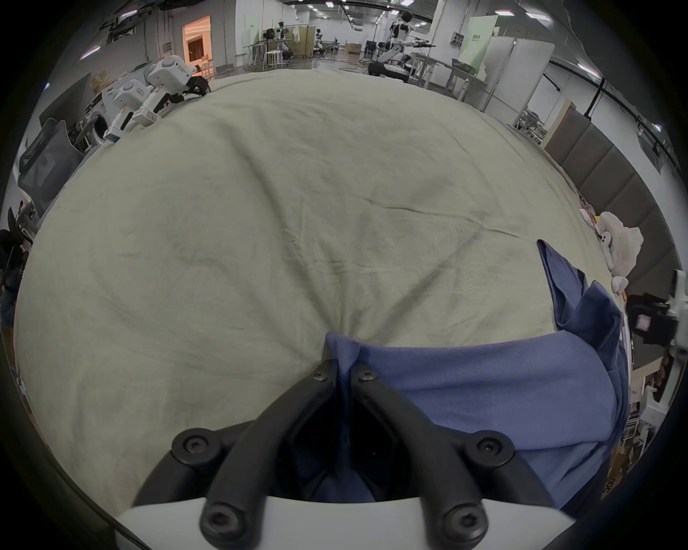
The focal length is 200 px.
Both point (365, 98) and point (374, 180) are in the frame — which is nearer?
point (374, 180)

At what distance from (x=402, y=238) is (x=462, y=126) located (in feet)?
1.306

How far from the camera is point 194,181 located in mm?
136

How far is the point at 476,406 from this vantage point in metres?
0.103

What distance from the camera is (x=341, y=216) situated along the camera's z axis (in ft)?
0.434

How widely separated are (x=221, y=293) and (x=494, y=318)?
17.1 centimetres

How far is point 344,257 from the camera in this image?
118mm

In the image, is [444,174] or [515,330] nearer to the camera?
[515,330]

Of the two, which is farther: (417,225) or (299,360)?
(417,225)

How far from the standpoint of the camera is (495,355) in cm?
11.0

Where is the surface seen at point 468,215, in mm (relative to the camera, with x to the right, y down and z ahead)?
(111, -54, 156)

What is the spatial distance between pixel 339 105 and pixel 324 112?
5.1 cm

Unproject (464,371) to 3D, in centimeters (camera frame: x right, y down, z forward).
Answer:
(7.7, 6.2, 10.7)

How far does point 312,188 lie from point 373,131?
141 mm

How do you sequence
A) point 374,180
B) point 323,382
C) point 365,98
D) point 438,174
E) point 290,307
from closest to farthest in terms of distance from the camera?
point 323,382 < point 290,307 < point 374,180 < point 438,174 < point 365,98

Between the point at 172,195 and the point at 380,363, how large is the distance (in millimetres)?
209

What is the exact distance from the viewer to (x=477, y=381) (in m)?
0.106

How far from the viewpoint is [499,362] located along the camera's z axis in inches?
4.30

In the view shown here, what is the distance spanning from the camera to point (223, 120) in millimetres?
203

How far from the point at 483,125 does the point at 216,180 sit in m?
0.661

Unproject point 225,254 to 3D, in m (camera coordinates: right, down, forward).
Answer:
(-0.071, -0.012, 0.108)

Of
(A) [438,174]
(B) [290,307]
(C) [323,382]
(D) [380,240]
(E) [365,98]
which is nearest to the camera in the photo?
(C) [323,382]

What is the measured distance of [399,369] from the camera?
105mm
